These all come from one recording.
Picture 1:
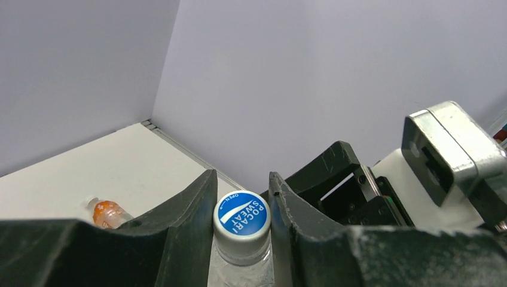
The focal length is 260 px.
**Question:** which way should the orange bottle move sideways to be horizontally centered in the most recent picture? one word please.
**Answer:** Right

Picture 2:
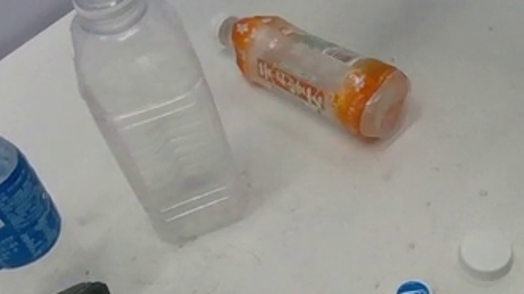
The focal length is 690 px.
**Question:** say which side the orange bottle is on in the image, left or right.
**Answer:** Right

